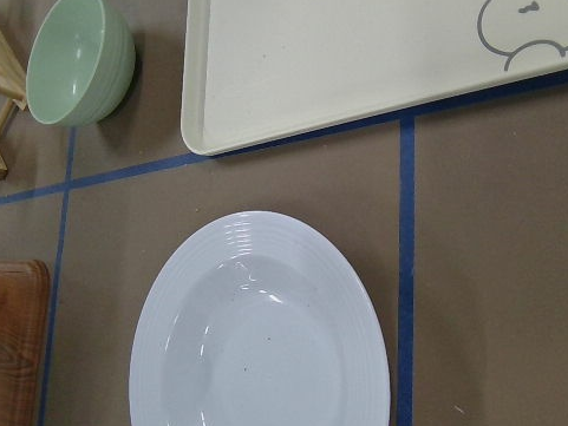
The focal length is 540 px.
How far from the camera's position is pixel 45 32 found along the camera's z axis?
0.57m

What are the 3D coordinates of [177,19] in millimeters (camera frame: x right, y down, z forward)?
(-98, -180, 517)

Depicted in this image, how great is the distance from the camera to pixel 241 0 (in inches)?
18.10

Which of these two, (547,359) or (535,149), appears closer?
(547,359)

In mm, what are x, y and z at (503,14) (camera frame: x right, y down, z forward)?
(127, -115, 312)

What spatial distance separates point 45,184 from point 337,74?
1.298 ft

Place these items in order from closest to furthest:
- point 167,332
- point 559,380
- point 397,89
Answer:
point 559,380 < point 397,89 < point 167,332

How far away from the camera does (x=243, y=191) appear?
42.5 centimetres

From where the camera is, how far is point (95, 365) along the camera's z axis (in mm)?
510

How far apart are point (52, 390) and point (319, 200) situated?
359 millimetres

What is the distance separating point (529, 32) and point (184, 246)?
0.27m

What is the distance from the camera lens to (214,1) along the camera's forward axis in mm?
482

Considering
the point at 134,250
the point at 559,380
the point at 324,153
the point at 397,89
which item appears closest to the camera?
the point at 559,380

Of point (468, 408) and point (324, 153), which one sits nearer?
point (468, 408)

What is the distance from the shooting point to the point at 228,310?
39.7 cm

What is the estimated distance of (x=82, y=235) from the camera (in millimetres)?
561

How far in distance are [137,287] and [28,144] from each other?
28.8 centimetres

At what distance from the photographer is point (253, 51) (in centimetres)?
44.0

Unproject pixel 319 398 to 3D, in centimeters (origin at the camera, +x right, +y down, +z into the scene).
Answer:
(2.2, 11.7, 34.1)

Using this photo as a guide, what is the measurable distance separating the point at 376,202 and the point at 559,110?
11.7 centimetres

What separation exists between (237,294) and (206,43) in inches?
8.86

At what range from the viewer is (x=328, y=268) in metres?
0.32

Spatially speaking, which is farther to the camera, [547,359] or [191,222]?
[191,222]
